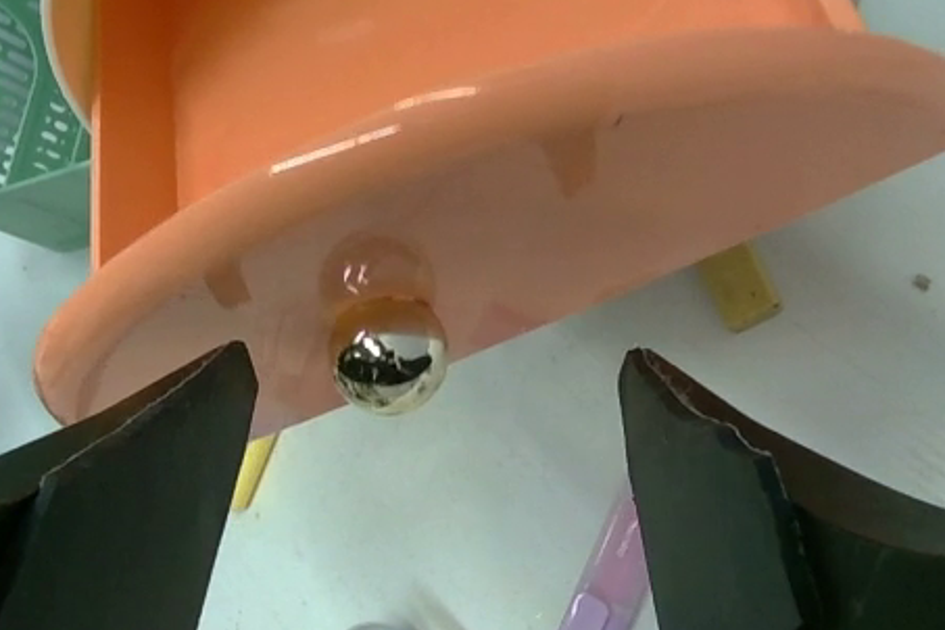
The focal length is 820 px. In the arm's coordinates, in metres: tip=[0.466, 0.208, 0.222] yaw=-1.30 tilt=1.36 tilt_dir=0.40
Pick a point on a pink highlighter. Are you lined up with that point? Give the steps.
Pink highlighter: pixel (610, 589)
Going straight down, the gripper lands at: (435, 368)
Offset right in the picture ≈ -0.048 m, after correcting for the viewing angle (in raw pixels, the point is right of the landing spot)
Offset up in the picture ≈ -0.024 m
Picture right, in the arm's axes = (cos(yaw), sin(yaw)) = (cos(-1.30), sin(-1.30)) = (0.267, -0.964)
Picture up, in the arm's axes = (-sin(yaw), cos(yaw)) = (0.964, 0.267)
Move = offset right × picture right + offset up × picture up = -0.048 × (0.267, -0.964) + (-0.024) × (0.964, 0.267) = (-0.036, 0.040) m
Target = tip + move = (0.466, 0.208) + (-0.036, 0.040) = (0.430, 0.248) m
Distance to move = √((-0.036)² + 0.040²) = 0.054 m
Lined up (within 0.02 m)? 0.054 ≥ 0.02, so no
